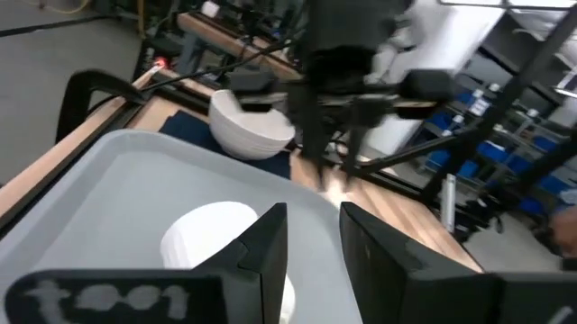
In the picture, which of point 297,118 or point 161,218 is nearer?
point 297,118

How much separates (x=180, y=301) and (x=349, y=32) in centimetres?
20.2

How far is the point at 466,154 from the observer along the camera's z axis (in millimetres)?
741

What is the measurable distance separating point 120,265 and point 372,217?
233mm

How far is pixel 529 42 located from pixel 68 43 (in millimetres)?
5864

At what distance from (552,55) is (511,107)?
12.8 centimetres

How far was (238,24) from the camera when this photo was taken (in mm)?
2030

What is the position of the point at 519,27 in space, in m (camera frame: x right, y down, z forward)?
(3.380, -2.027, 4.252)

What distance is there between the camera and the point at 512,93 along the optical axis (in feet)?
2.223

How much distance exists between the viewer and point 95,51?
265.6 cm

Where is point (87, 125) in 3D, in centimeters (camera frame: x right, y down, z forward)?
(-25.6, -5.0, 36.6)

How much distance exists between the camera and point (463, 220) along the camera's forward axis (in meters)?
0.861

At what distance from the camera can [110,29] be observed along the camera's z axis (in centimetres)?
344.0

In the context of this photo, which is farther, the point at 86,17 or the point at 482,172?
the point at 482,172

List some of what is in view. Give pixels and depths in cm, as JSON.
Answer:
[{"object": "mug", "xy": [213, 239], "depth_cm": 20.4}]

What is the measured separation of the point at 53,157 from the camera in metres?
0.293

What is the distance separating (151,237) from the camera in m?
0.278
